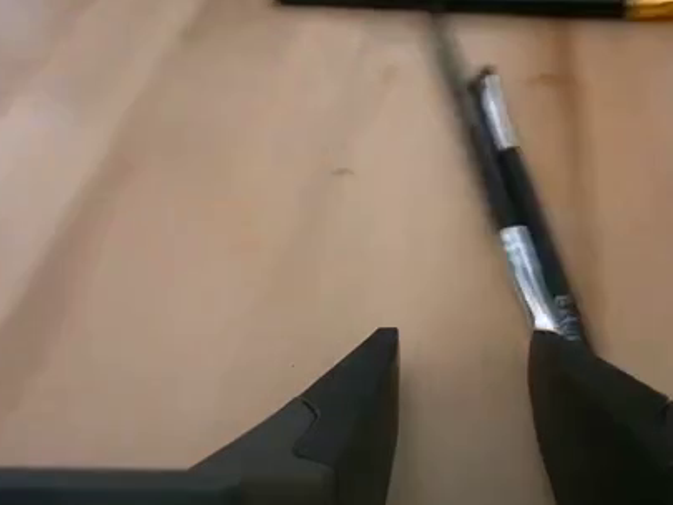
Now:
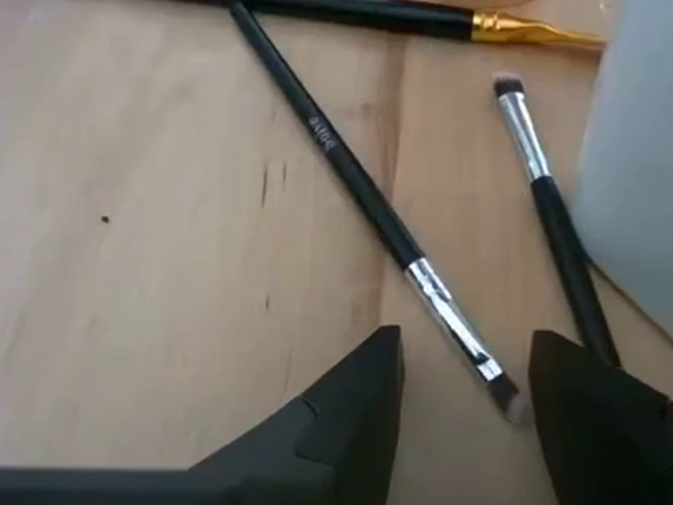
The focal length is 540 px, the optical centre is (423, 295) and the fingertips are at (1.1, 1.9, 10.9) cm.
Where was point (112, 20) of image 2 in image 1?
[317, 29]
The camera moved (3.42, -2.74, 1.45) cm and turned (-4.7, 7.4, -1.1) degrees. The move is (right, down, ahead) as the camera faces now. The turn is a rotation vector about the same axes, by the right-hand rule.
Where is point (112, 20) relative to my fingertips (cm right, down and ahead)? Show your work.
Same point in image 1: (317, 29)
Lens distortion: small
With the camera's turn undone = (317, 29) rotated by (4.7, -7.4, 1.1) degrees = (241, -42)
Parallax in x = 241 - 112 = 129 px
Pixels from centre = 241 - 423 = -182 px
Depth = (focal length * move right - pixels from centre * move ahead) / parallax = (540 * 3.42 - (-182) * 1.45) / 129 = (1846.8 - (-263.9)) / 129 = 2110.7 / 129 = 16.4 cm
Right of the camera ≈ -9.6 cm
Down from the camera ≈ -8.5 cm
From the fingertips = (right, down, depth) - fingertips = (-9.6, -8.5, 16.4) - (1.1, 1.9, 10.9) = (-10.7, -10.4, 5.5) cm
Between the fingers? no
